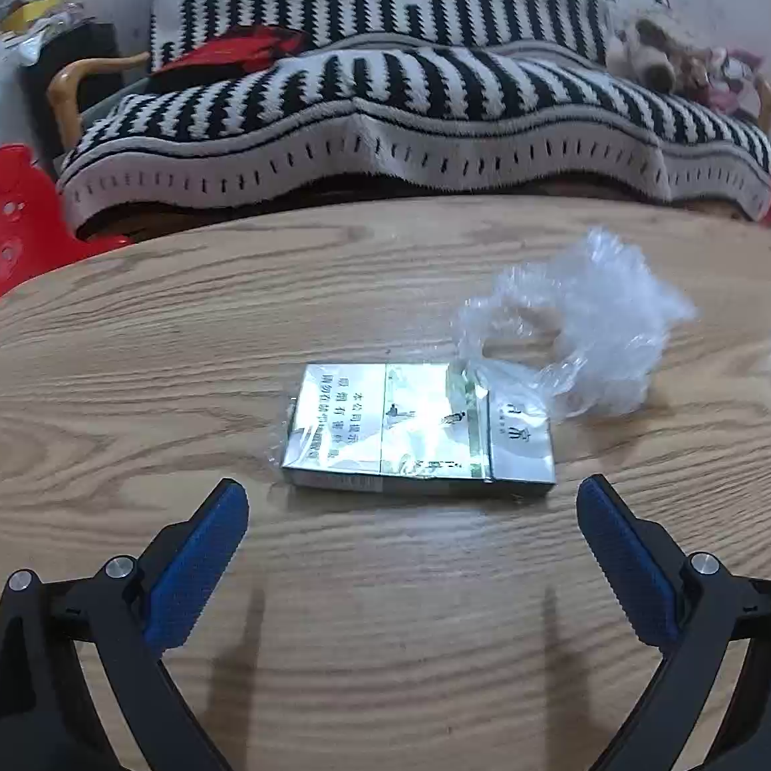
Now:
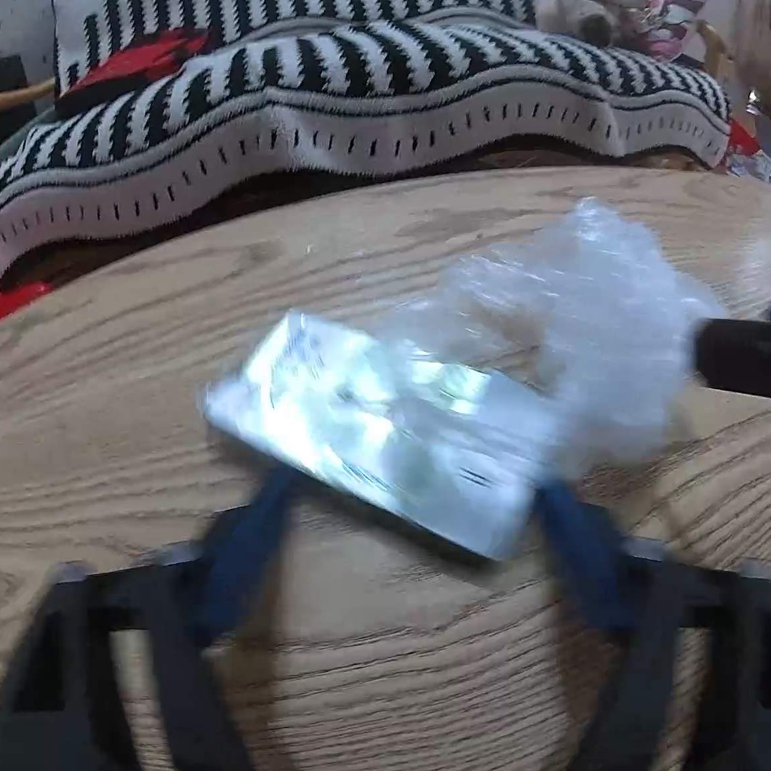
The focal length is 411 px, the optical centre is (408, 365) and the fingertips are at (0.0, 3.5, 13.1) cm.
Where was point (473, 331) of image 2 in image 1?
[512, 320]
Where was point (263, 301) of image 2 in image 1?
[358, 265]
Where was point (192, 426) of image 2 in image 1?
[295, 340]
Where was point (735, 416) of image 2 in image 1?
[706, 397]
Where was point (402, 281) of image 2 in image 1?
[462, 266]
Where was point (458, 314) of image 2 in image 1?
[501, 308]
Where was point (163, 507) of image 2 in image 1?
[266, 389]
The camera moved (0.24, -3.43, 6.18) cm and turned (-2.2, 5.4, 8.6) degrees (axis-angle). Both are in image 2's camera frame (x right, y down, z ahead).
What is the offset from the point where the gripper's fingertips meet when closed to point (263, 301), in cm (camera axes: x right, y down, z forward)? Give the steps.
In image 1: (358, 265)
Lens distortion: small
With the camera's turn undone = (358, 265) rotated by (2.2, -5.4, -8.6) degrees = (301, 258)
Shift in y = 258 − 301 = -43 px
Pixels from centre = 258 − 365 = -107 px
Depth = (focal length × move down − pixels from centre × move ahead) ÷ shift = (411 × (-3.43) − (-107) × 6.18) ÷ (-43) = (-1409.73 − (-661.26)) ÷ (-43) = -748.47 ÷ (-43) = 17.4 cm
Right of the camera ≈ -6.5 cm
Down from the camera ≈ -2.8 cm
From the fingertips = (right, down, depth) − fingertips = (-6.5, -2.8, 17.4) − (0.0, 3.5, 13.1) = (-6.5, -6.3, 4.3) cm
Between the fingers? no
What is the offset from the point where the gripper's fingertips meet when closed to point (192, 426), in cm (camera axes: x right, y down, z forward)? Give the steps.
In image 1: (295, 340)
Lens distortion: too large to triangulate
Estimated depth ≈ 14.0 cm
Right of the camera ≈ -8.2 cm
Down from the camera ≈ 2.3 cm
From the fingertips = (right, down, depth) − fingertips = (-8.2, 2.3, 14.0) − (0.0, 3.5, 13.1) = (-8.2, -1.2, 0.9) cm
Between the fingers? no
